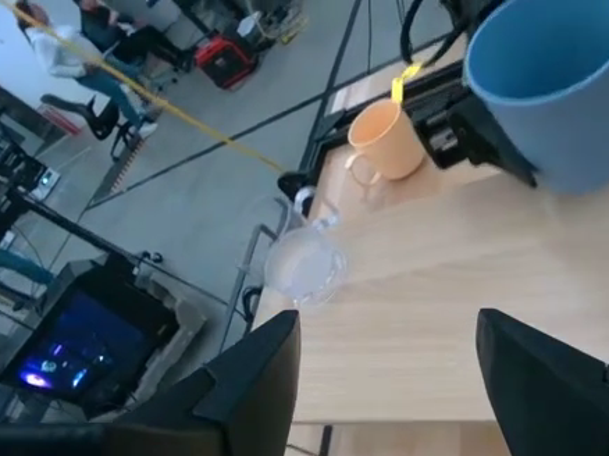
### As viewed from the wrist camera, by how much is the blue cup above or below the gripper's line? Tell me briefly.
Offset is 0.072 m up.

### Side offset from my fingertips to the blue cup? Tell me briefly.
Estimate: 0.108 m to the right.

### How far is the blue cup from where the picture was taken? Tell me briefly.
0.268 m, roughly.

